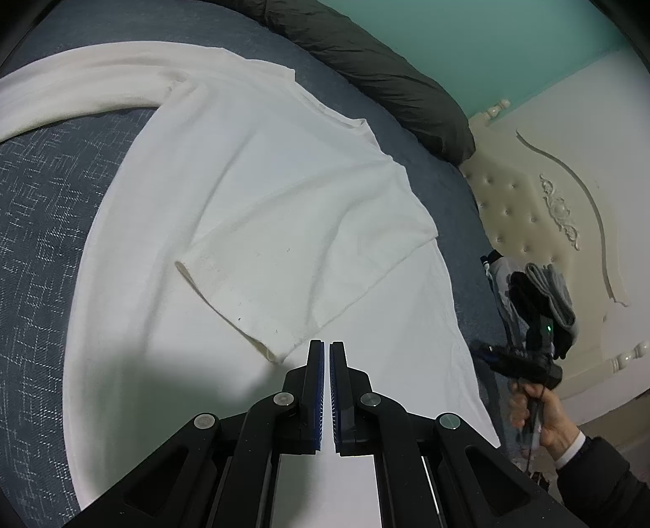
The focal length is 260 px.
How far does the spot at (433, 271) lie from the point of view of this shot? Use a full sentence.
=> The range from the camera to the spot at (433, 271) is 38.4 centimeters.
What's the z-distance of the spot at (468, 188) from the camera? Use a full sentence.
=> Relative to the camera, the spot at (468, 188) sits at a depth of 105.9 centimeters.
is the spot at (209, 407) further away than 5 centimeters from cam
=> Yes.
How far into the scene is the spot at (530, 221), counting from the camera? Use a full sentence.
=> The spot at (530, 221) sits 81.8 centimeters from the camera.
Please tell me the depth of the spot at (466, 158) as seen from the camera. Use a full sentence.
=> Measured from the camera, the spot at (466, 158) is 104.1 centimeters away.
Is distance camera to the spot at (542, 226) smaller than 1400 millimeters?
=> Yes.
